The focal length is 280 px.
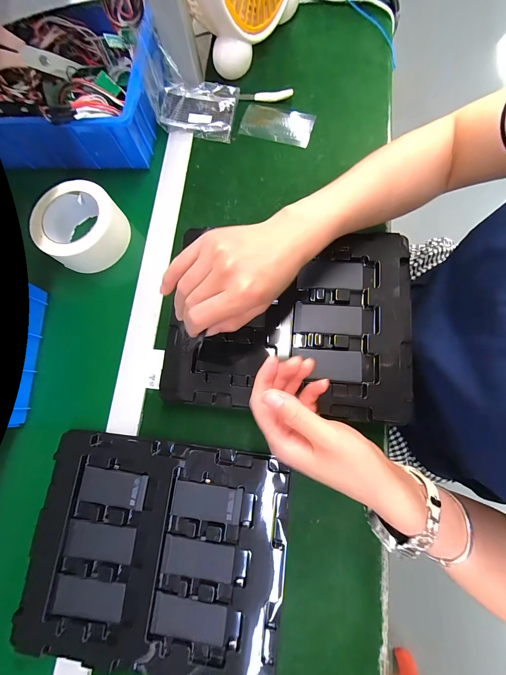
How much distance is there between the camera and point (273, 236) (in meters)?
0.252

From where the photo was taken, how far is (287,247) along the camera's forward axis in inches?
9.81

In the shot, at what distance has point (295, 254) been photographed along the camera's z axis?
0.255 meters

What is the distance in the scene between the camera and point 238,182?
1.375 feet

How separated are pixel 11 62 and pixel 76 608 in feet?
2.192

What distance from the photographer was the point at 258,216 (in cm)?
40.8

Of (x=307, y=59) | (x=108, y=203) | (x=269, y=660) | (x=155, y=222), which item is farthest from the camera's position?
(x=307, y=59)

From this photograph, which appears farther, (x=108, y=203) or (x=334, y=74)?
(x=334, y=74)

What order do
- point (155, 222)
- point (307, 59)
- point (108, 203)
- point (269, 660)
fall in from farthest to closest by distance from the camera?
point (307, 59) → point (155, 222) → point (108, 203) → point (269, 660)

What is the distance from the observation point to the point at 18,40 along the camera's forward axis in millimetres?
369

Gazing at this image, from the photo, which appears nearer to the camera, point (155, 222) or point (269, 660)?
point (269, 660)

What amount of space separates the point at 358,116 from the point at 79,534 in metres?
0.692

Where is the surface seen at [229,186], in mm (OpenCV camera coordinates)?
(-36, -224, 420)

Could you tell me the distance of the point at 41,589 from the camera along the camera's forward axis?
0.306m

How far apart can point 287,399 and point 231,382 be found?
11.7 cm

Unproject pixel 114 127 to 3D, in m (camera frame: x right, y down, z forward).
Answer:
(-0.178, -0.271, 0.365)

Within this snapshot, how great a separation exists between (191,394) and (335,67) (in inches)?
23.16

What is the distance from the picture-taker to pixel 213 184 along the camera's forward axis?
1.396 ft

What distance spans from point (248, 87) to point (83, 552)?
2.219ft

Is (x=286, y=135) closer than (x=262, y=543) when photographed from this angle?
No

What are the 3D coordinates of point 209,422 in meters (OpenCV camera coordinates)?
(-0.053, 0.104, 0.350)

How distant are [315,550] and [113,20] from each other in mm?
721

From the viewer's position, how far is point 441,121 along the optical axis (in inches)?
11.68
